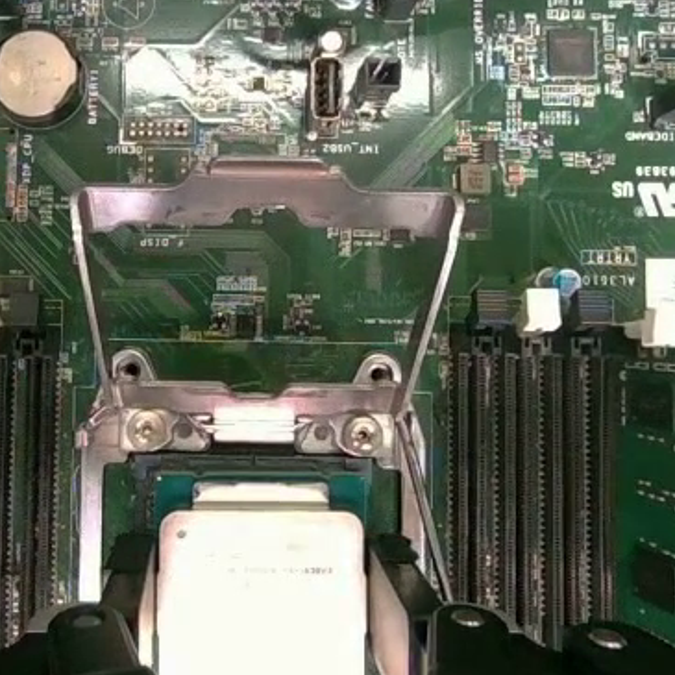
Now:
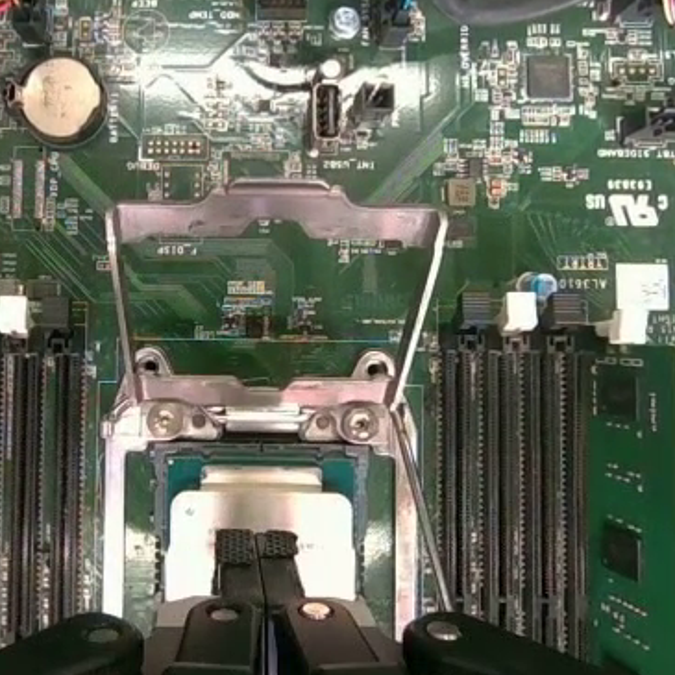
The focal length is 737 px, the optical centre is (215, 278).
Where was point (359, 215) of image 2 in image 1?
[362, 199]
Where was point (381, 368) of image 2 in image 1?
[386, 373]
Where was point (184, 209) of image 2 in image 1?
[161, 193]
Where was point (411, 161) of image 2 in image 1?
[419, 145]
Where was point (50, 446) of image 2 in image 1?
[21, 457]
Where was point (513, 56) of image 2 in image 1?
[531, 30]
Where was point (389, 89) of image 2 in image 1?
[395, 65]
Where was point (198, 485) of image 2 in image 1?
[191, 503]
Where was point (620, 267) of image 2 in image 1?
[651, 262]
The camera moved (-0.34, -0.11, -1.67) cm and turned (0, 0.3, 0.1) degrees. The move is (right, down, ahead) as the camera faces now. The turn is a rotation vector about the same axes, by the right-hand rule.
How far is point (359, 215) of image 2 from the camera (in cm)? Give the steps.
In image 1: (362, 199)
Lens distortion: small
With the camera's turn undone = (362, 199) rotated by (0, -0.3, -0.1) degrees = (358, 199)
Parallax in y = 199 - 215 = -16 px
Pixels from centre = 199 - 278 = -79 px
Depth = (focal length * move down - pixels from centre * move ahead) / parallax = (737 * (-0.11) - (-79) * (-1.67)) / (-16) = (-81.07 - 131.93) / (-16) = -213 / (-16) = 13.3 cm
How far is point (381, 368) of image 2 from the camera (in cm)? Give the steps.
In image 1: (386, 373)
Lens distortion: small
With the camera's turn undone = (386, 373) rotated by (0, -0.3, -0.1) degrees = (382, 373)
Parallax in y = 373 - 368 = 5 px, too small to triangulate
Depth by eye ≈ 18.0 cm
